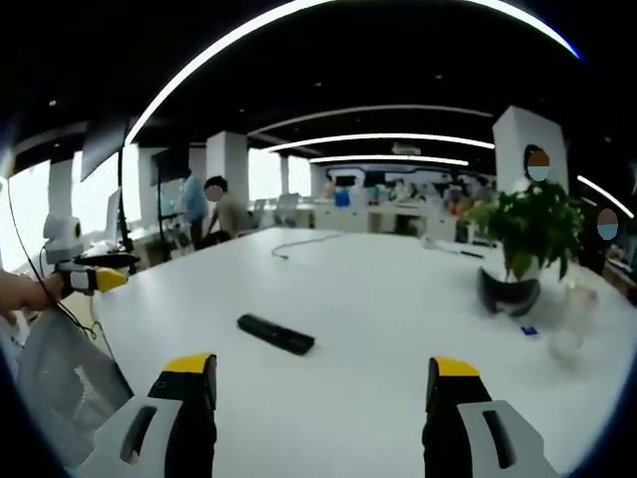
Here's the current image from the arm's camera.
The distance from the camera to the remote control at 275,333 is 326 mm.
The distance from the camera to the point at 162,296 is 449 mm.
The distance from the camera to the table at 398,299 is 448 mm.
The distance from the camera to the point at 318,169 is 4836 mm.
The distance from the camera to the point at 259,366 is 267 mm.
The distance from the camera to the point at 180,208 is 1830 mm.
